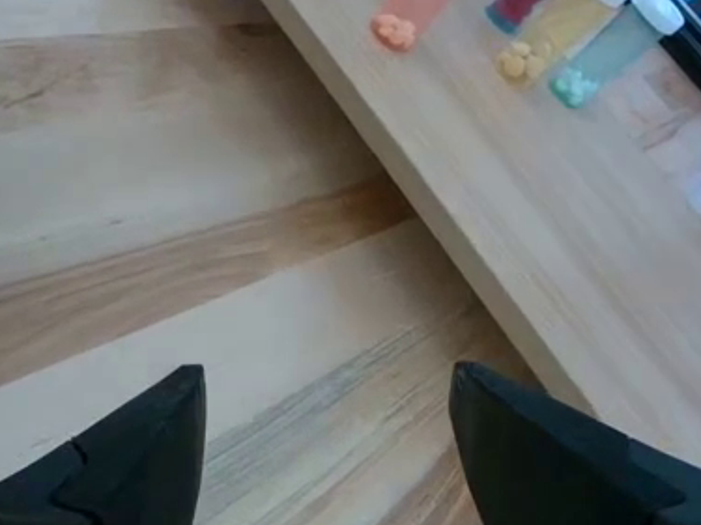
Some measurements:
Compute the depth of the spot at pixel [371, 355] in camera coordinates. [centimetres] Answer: 24.8 cm.
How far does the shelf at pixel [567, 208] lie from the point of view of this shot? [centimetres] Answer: 29.7 cm.
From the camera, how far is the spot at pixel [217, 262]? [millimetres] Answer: 230 mm.
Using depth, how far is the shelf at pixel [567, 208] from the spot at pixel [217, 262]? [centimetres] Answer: 16.7 cm.
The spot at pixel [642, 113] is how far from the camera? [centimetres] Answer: 54.1 cm.
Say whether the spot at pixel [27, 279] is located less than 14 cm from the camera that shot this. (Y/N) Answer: N.
